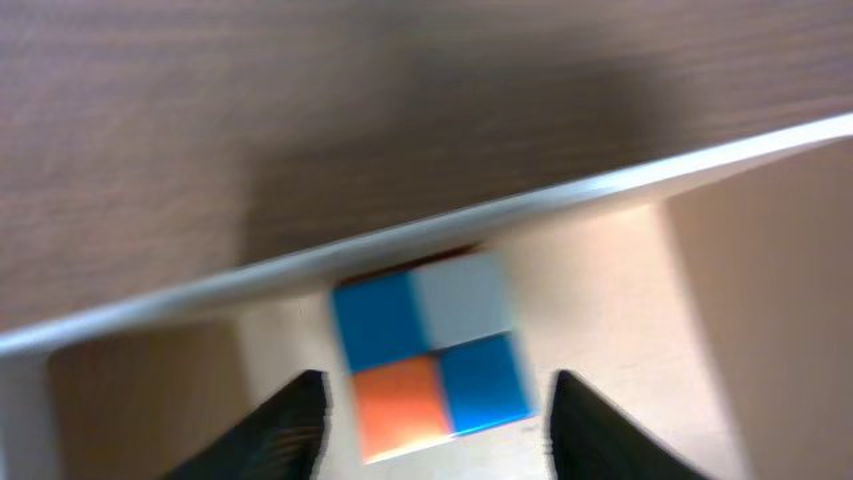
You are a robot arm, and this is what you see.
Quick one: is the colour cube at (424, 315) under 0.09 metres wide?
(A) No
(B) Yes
(B) Yes
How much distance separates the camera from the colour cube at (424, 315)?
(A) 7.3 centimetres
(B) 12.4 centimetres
(B) 12.4 centimetres
